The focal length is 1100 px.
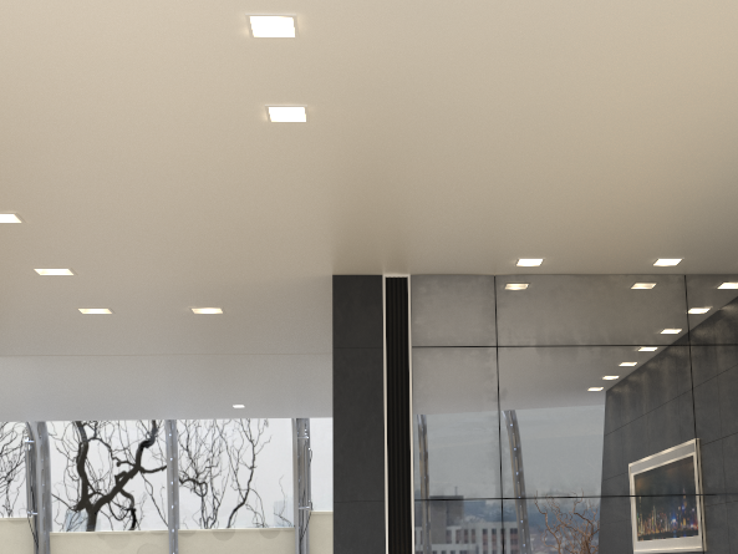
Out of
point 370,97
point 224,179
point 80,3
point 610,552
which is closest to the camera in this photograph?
point 80,3

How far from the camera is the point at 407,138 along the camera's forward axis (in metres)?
4.44

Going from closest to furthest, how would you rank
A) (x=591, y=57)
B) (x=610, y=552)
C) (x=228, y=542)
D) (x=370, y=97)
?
1. (x=591, y=57)
2. (x=370, y=97)
3. (x=610, y=552)
4. (x=228, y=542)

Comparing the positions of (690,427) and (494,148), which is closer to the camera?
(494,148)

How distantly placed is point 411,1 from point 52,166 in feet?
6.64

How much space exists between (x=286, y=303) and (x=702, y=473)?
2795 mm

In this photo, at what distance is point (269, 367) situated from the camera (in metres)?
9.42

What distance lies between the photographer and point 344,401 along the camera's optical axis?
627 centimetres

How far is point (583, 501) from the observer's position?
613 centimetres

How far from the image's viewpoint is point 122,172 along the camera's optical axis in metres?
4.83

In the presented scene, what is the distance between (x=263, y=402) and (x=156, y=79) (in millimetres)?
7702

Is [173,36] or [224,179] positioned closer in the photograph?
[173,36]

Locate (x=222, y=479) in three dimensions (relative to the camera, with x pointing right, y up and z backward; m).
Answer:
(-1.82, -2.52, -13.75)

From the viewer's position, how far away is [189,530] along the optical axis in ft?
44.9

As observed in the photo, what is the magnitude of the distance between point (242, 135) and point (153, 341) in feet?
13.7

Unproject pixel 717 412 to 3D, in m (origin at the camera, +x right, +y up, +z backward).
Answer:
(2.03, -0.79, -6.27)

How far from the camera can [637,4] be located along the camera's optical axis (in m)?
3.38

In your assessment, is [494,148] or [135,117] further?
[494,148]

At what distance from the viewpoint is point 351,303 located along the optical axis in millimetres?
6423

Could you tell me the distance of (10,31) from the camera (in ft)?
11.8

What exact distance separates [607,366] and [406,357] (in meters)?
1.18

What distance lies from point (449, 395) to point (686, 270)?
1.58m

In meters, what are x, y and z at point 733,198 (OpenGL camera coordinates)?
(1.73, 0.37, -5.14)
